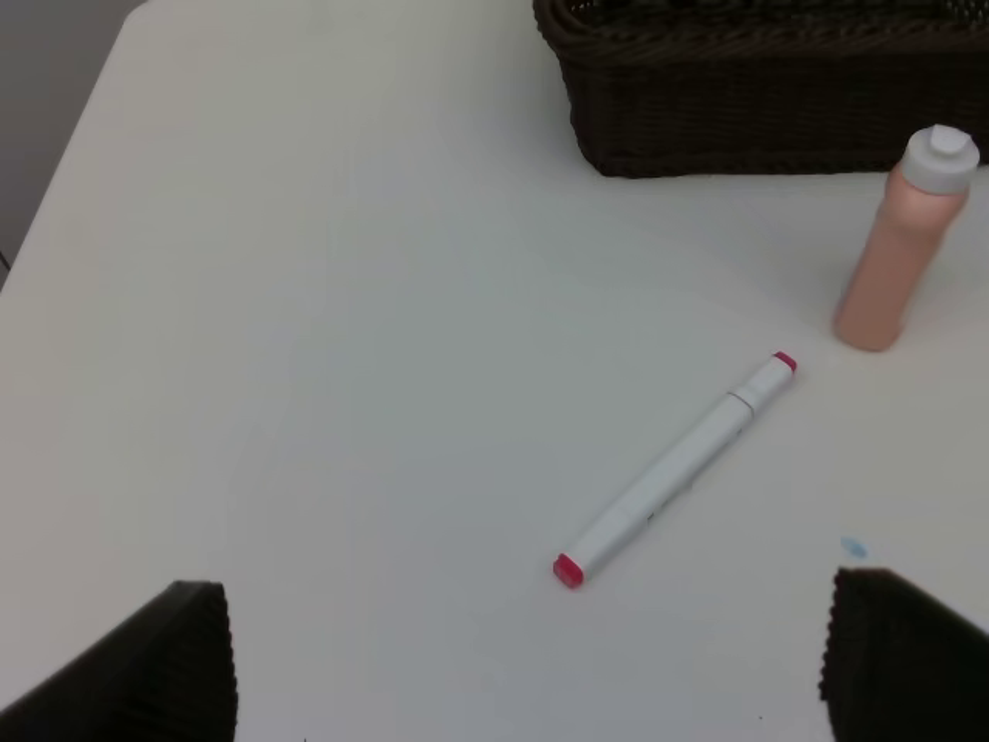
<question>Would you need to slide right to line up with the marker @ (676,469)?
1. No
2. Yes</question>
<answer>2.</answer>
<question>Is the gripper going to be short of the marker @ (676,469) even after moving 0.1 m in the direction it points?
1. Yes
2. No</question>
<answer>1.</answer>
